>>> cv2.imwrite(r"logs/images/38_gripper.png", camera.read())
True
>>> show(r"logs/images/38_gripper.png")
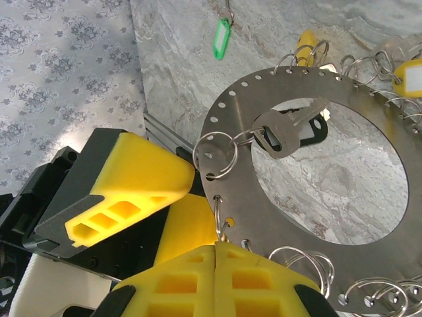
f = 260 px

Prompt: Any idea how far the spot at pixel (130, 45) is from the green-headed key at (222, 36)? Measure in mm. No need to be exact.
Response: 381 mm

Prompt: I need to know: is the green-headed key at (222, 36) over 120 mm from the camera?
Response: Yes

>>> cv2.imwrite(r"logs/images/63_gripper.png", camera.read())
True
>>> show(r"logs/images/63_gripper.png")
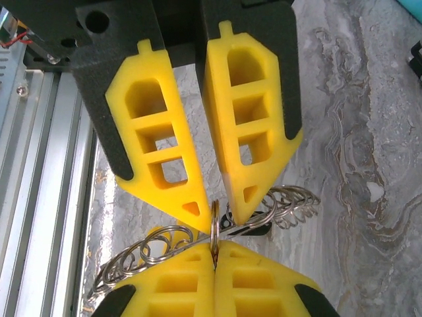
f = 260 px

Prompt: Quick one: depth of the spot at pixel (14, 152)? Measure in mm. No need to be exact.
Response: 262 mm

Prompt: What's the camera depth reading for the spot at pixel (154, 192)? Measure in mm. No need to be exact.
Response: 81 mm

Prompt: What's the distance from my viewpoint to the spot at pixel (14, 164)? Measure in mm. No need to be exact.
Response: 258 mm

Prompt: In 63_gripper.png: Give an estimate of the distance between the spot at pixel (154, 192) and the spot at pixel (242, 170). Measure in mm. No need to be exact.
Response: 29 mm

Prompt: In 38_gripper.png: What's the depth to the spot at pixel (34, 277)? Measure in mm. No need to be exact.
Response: 124 mm

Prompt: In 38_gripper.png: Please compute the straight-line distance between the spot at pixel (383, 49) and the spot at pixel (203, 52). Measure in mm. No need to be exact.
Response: 229 mm

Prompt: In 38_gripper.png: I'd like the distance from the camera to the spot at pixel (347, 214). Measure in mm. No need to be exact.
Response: 222 mm

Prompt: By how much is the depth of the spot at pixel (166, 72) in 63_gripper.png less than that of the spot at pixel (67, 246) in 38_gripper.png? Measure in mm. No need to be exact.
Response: 47 mm

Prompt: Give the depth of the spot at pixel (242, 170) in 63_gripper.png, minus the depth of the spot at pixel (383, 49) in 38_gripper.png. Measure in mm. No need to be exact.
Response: -79 mm

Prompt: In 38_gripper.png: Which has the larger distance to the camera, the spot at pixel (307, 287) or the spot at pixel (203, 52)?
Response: The spot at pixel (203, 52)

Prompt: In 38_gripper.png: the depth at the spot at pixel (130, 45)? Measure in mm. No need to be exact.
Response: 594 mm

